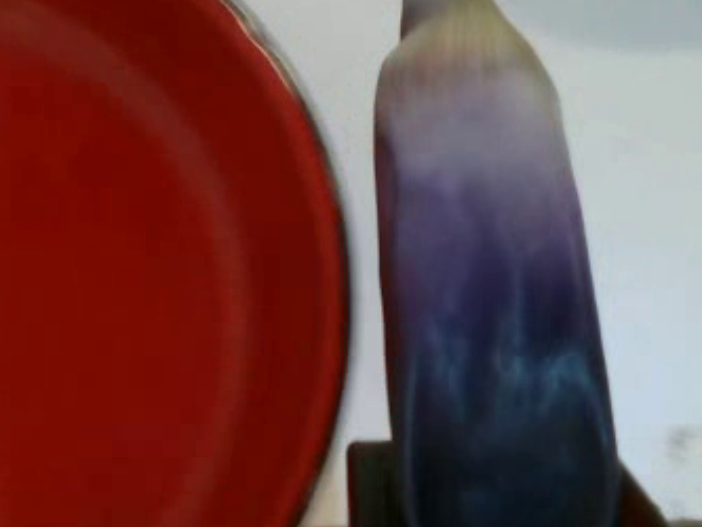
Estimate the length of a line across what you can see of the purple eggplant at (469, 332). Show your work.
Physical size ≈ 2.4 cm
Edges: (387, 343), (598, 317)
Size in the image = √((598 − 387)² + (343 − 317)²) = 213 px
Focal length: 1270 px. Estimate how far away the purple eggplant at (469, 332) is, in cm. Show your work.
Depth = focal length × physical size ÷ size in the image = 1270 × 2.4 ÷ 213 = 14.3 cm
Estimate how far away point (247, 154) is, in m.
0.341
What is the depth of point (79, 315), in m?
0.350
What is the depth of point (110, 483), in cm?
33.9
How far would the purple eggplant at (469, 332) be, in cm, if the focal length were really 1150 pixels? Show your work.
Depth = focal length × physical size ÷ size in the image = 1150 × 2.4 ÷ 213 = 13.0 cm
